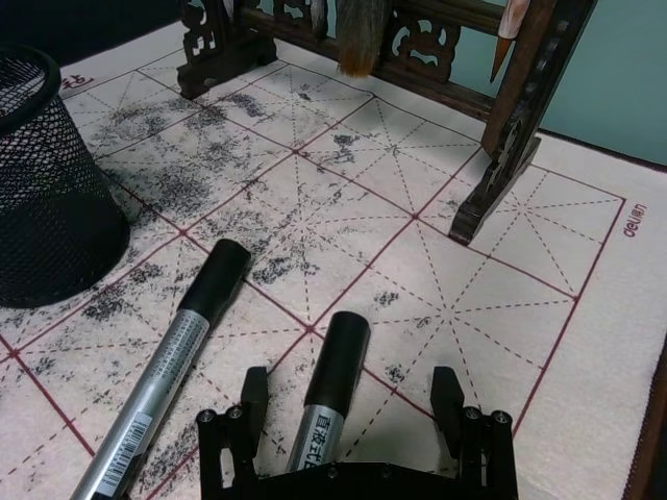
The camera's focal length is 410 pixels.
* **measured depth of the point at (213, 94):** 13.4 inches
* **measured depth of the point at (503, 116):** 8.5 inches
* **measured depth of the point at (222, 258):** 8.2 inches
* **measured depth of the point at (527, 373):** 7.3 inches
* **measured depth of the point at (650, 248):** 9.2 inches
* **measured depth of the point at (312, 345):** 7.7 inches
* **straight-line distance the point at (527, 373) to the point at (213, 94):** 12.1 inches
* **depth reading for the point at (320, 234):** 9.5 inches
